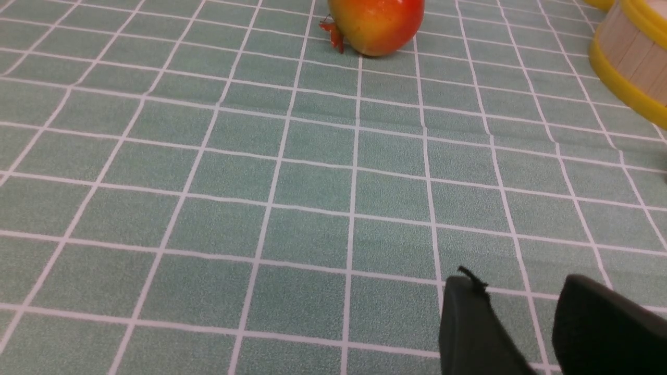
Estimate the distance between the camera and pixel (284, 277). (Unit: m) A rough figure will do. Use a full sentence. The depth at pixel (284, 277) is 0.24 m.
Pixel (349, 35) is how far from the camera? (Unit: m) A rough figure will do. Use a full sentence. The depth of pixel (349, 35) is 0.38 m.
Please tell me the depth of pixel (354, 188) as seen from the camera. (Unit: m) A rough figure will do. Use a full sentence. The range from the camera to pixel (354, 188) is 0.29 m.
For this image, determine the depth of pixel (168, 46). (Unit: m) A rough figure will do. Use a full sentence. In camera coordinates, pixel (168, 46) has a depth of 0.37 m.
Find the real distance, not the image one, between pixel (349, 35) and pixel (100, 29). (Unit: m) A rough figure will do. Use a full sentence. The distance of pixel (349, 35) from pixel (100, 29) is about 0.20 m.
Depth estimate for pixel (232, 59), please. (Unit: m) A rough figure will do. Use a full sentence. The distance from the camera to pixel (232, 59) is 0.37 m.
